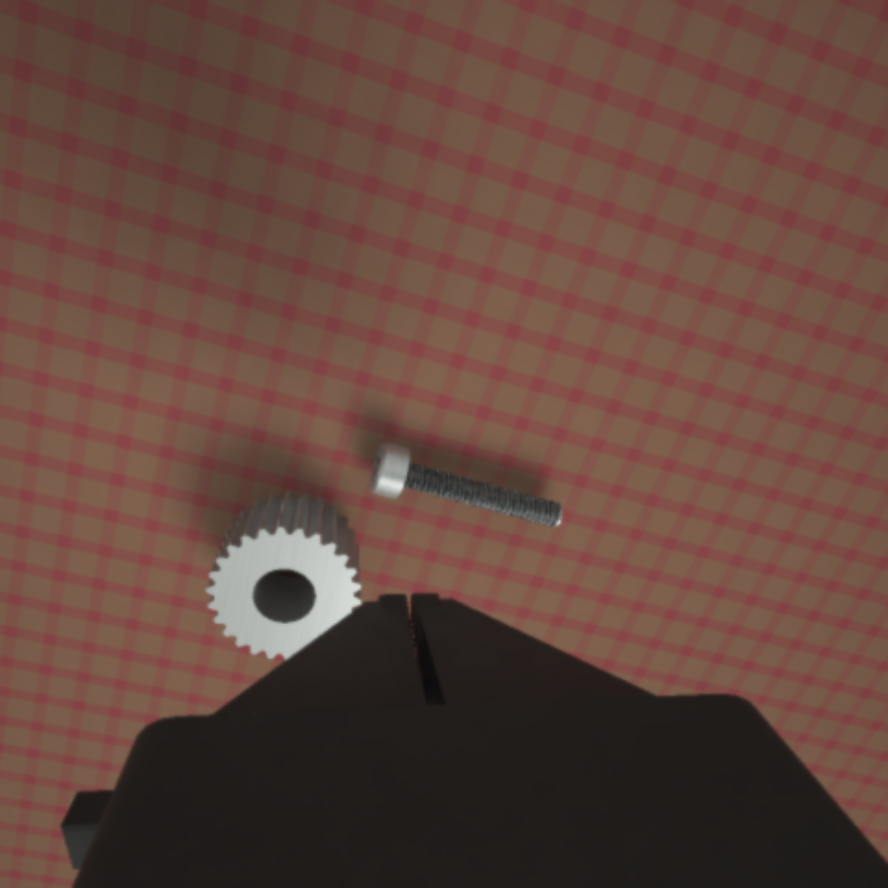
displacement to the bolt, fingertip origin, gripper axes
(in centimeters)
1.7 cm to the right, then 1.0 cm up, then 4.2 cm forward
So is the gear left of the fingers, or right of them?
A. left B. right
A
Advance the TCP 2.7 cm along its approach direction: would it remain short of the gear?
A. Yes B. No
A
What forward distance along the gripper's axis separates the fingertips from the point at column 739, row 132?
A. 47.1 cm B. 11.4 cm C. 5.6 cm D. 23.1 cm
C
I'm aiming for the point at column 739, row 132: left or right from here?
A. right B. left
A
